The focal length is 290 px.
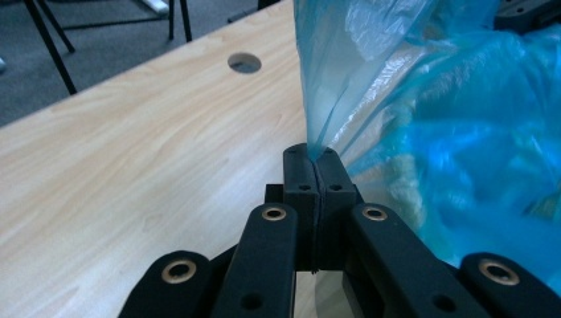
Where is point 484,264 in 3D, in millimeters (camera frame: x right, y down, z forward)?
(41, 21, 57)

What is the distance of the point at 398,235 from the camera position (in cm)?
6.5

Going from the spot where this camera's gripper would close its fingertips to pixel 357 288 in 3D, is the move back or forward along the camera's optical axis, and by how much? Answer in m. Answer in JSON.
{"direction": "back", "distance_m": 0.041}

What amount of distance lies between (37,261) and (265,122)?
25.9 centimetres

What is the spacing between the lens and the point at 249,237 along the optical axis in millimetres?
65

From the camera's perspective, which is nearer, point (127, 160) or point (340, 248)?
point (340, 248)

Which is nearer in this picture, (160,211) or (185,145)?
(160,211)

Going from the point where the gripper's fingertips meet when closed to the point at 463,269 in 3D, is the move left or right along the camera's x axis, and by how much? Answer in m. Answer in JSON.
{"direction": "right", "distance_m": 0.027}

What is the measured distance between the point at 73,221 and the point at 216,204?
0.419 ft

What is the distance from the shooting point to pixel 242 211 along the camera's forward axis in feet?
0.957

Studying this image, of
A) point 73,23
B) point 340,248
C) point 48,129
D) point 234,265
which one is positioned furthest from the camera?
point 73,23

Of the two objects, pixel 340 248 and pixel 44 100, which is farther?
pixel 44 100

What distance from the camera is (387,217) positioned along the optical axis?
0.238 feet

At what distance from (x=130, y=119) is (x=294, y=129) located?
0.643ft

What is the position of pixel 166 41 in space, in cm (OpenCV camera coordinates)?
(-54.3, -55.7, 135.5)

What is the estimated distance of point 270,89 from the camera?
40.3 cm

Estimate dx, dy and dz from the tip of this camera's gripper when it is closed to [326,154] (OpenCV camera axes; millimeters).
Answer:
(9, -9, 4)

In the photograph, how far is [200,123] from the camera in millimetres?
347

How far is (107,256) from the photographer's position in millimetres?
248

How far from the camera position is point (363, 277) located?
72 mm

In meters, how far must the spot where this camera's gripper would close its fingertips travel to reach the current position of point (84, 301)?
0.226

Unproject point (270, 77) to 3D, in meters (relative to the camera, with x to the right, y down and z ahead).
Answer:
(-0.015, -0.119, 0.418)

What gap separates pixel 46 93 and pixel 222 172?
3.832ft

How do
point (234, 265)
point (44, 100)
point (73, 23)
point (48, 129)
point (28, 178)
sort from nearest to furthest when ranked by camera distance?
point (234, 265), point (28, 178), point (48, 129), point (44, 100), point (73, 23)

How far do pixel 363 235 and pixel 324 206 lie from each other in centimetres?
1.7

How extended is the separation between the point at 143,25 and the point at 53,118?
51.60 inches

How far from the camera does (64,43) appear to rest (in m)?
1.167
